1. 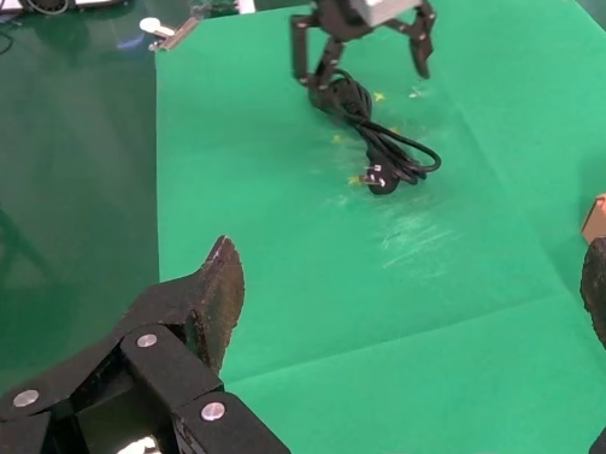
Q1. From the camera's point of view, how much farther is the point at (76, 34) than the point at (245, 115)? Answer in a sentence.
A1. Measured from the camera, the point at (76, 34) sits behind the point at (245, 115) by 61.8 in.

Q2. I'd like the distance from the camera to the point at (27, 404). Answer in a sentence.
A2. From where the picture was taken, the point at (27, 404) is about 3.7 in away.

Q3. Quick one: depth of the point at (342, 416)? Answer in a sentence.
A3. The z-distance from the camera to the point at (342, 416) is 15.0 in.

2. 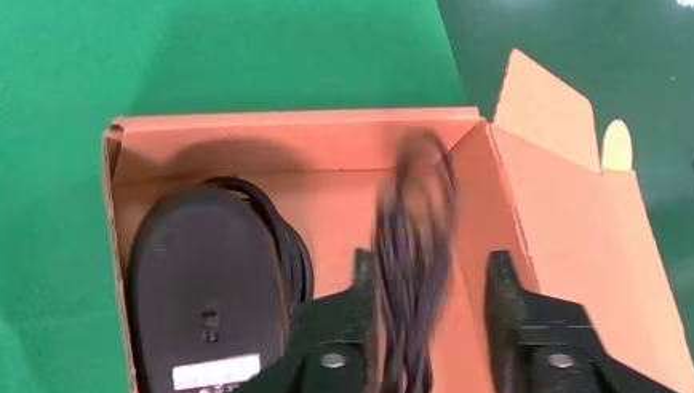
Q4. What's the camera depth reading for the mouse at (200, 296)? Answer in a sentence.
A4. The mouse at (200, 296) is at a depth of 9.9 in.

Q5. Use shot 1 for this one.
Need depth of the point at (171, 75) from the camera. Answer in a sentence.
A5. Looking through the camera, the point at (171, 75) is about 26.0 in away.

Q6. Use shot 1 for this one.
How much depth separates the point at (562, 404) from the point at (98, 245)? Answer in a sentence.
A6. The extra depth of the point at (98, 245) over the point at (562, 404) is 45.4 in.

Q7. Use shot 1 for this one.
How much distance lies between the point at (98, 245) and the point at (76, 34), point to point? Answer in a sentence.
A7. The point at (98, 245) and the point at (76, 34) sit about 42.5 in from each other.

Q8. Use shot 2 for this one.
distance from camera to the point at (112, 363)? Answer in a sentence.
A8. The depth of the point at (112, 363) is 11.4 in.

